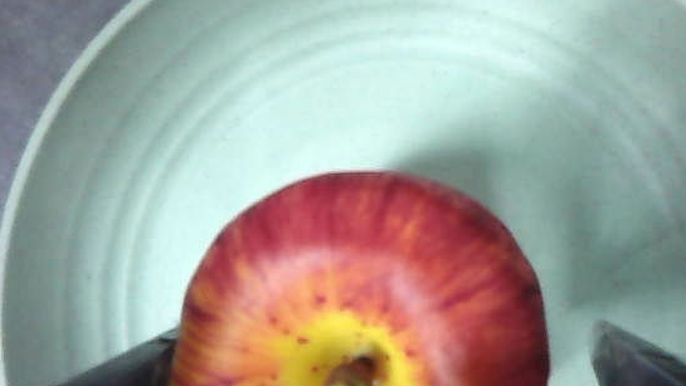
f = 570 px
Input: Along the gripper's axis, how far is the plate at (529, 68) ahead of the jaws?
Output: 2.6 cm ahead.
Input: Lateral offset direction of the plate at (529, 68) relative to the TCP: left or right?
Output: Looks like right.
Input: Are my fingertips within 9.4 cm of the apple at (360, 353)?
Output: yes
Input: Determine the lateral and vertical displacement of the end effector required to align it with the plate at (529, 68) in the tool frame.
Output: It's 3.1 cm right and 5.9 cm up in the gripper's frame.
